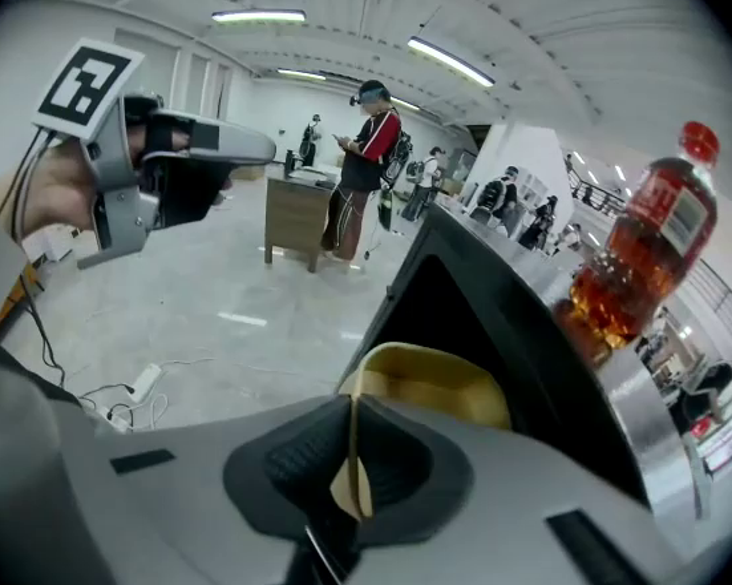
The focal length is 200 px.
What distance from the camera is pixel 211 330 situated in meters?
1.005

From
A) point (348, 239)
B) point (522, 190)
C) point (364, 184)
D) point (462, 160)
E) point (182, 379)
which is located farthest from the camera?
point (462, 160)

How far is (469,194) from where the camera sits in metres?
3.492

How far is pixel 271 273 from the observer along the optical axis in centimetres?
156.9

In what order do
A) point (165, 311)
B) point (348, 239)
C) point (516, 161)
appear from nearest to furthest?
1. point (165, 311)
2. point (348, 239)
3. point (516, 161)

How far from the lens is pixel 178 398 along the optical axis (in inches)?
26.26

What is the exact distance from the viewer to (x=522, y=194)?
3.361 m

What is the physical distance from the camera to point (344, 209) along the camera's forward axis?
1611 millimetres

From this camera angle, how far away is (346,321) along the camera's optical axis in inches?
56.82

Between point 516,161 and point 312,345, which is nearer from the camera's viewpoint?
point 312,345

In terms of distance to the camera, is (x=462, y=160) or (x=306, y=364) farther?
(x=462, y=160)

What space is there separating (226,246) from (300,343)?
1.287 m

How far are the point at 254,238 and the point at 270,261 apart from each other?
0.507 m

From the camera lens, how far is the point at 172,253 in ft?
4.373

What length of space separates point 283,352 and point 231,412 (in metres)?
0.430

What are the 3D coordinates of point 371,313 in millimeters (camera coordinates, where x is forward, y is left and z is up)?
(1595, -44, -165)

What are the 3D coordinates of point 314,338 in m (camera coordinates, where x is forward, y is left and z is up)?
(1.234, 0.329, -0.294)

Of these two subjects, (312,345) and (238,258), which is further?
(238,258)

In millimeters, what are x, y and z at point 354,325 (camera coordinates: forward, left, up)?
(1439, 85, -237)

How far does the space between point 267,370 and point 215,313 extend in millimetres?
547

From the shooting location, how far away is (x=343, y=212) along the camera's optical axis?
1631 millimetres

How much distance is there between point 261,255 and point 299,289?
56.7 centimetres

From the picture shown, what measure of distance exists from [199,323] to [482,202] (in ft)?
10.508
